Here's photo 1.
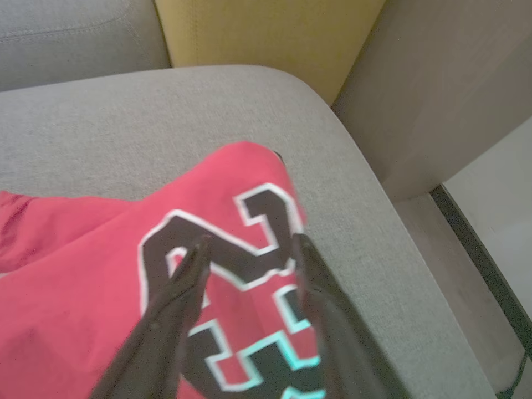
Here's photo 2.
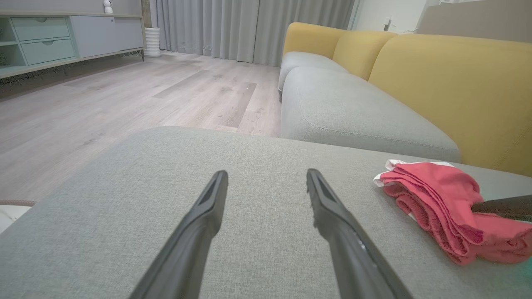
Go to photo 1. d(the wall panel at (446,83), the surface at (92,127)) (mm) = 430
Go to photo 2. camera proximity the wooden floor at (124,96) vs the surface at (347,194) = surface at (347,194)
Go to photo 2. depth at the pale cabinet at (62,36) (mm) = 1447
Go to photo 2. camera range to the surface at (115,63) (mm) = 2239
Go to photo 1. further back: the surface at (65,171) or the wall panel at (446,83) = wall panel at (446,83)
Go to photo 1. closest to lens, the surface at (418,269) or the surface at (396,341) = surface at (396,341)
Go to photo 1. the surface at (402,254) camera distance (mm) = 218
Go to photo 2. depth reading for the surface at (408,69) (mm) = 1052
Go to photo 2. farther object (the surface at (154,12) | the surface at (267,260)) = surface at (154,12)
